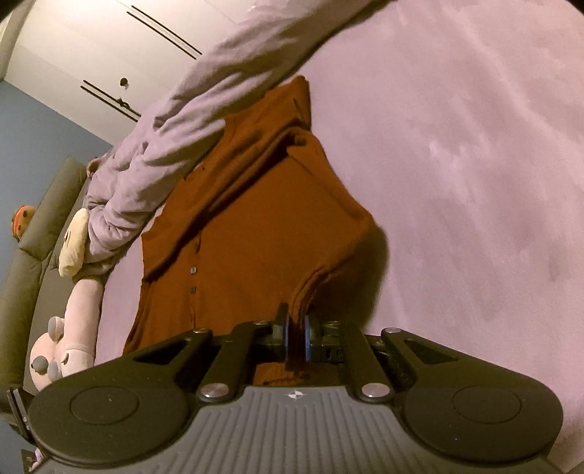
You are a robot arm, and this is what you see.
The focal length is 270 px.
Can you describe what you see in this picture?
A brown piece of cloth lies on a pale pinkish-grey sheet, with some soft toy-like objects along the left side and the dark gripper in the foreground.
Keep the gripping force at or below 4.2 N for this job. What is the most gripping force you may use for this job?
The most I may use is 4.2 N.
What's the z-distance of pixel [241, 65] from the camera?
Approx. 423 mm
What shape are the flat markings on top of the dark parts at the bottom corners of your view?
They are oval.
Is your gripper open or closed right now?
It looks closed or nearly closed.
Let me know the depth of the spot at [294, 395].
Approx. 56 mm
What is the depth value of pixel [65, 214]?
Approx. 1301 mm
